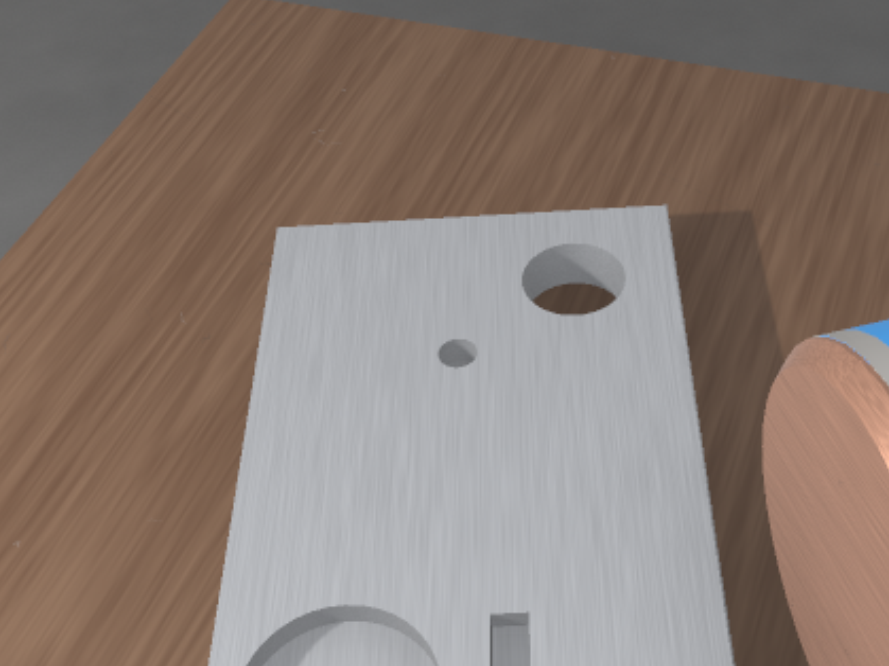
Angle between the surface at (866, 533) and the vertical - 0°
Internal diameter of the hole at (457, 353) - 0.4 inches
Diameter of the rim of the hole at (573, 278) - 1.0 inches
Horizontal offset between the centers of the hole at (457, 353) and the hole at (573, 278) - 1.4 inches
